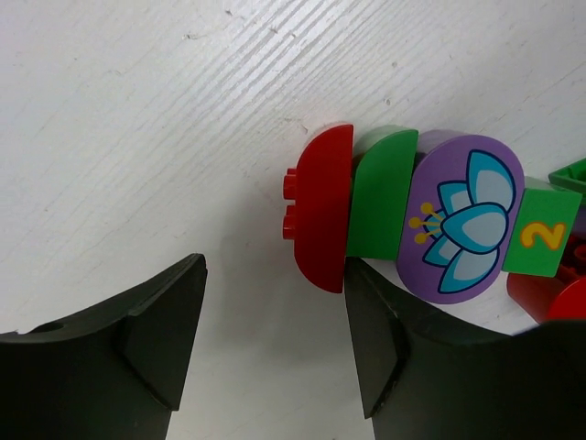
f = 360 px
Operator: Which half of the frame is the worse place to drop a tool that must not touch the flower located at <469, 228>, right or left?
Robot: right
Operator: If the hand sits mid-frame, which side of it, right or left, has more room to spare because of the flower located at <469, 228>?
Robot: left
